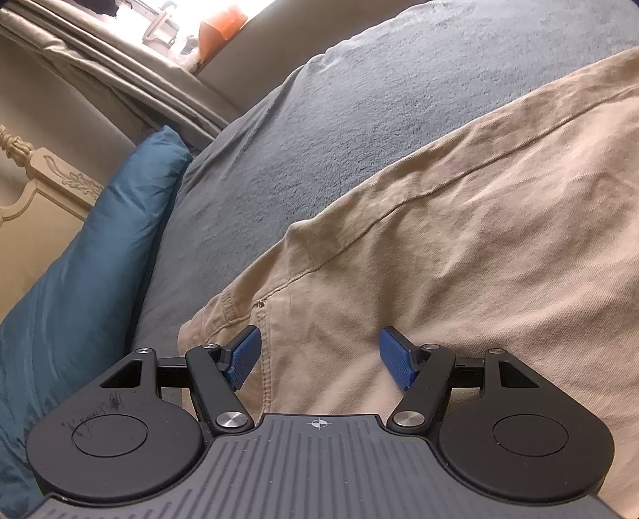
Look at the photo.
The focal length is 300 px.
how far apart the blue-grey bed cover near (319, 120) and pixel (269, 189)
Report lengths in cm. 9.1 cm
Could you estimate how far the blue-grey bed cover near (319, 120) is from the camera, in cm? 28.9 cm
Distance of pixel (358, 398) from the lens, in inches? 5.0 in
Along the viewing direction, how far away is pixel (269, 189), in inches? 11.3 in
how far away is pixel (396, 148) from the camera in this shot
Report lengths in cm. 19.5 cm
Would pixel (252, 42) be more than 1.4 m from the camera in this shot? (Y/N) N
